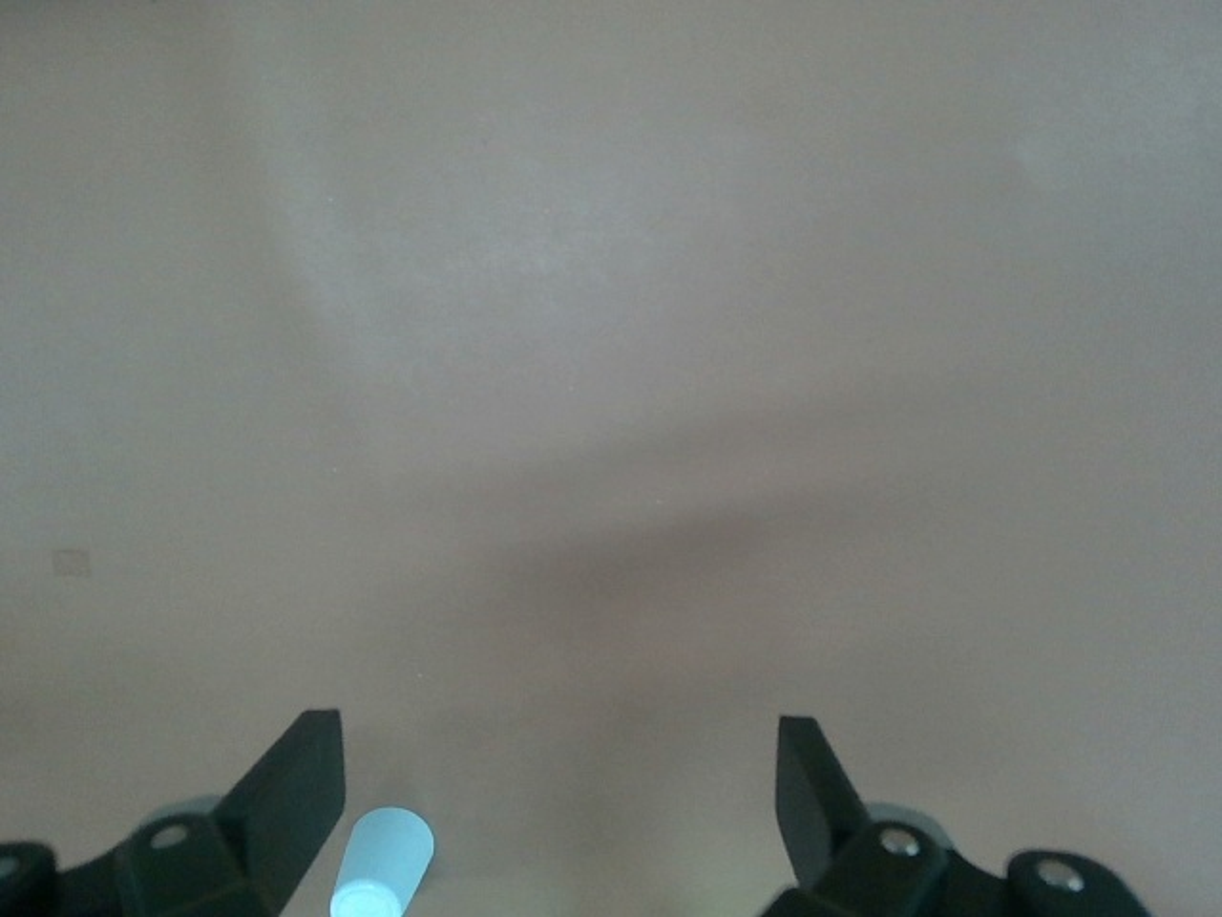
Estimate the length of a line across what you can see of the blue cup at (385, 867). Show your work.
True size ≈ 6.6 cm
Opposite edges: (345, 854), (421, 880)
Apparent size = √((421 − 345)² + (880 − 854)²) = 80 px
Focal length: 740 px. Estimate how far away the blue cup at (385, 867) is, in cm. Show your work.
Depth = focal length × true size / apparent size = 740 × 6.6 / 80 = 61.0 cm
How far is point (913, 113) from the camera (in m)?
0.564
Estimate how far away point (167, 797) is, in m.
0.654
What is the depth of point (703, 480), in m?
0.613
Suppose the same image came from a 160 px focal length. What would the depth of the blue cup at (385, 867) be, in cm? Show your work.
Depth = focal length × true size / apparent size = 160 × 6.6 / 80 = 13.2 cm
